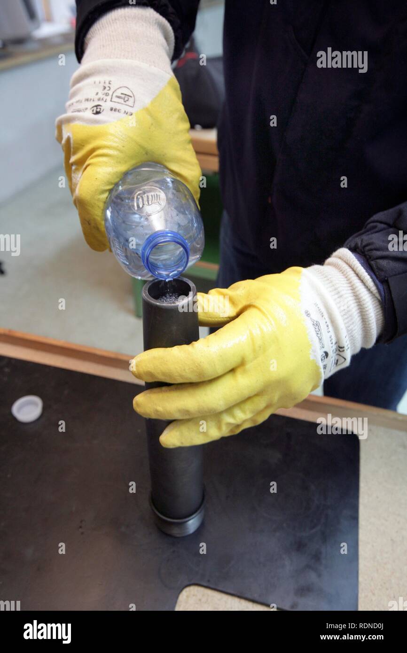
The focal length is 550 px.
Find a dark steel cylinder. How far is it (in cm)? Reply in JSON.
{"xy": [176, 461], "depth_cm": 47.5}
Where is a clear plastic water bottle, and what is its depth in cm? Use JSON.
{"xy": [152, 223], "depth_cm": 50.0}
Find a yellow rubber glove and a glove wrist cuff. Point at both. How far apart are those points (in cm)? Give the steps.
Yellow rubber glove: at (261, 350), depth ≈ 41.5 cm
Glove wrist cuff: at (344, 307), depth ≈ 44.9 cm
Difference in the image plane ≈ 7.9 cm
Depth difference = 44.9 − 41.5 = 3.4 cm
Straight-line distance = √(difference in the image plane² + depth difference²) = √(7.9² + 3.4²) = 8.6 cm
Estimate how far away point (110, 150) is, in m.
0.52
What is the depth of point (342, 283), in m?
0.46
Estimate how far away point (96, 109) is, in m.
0.54
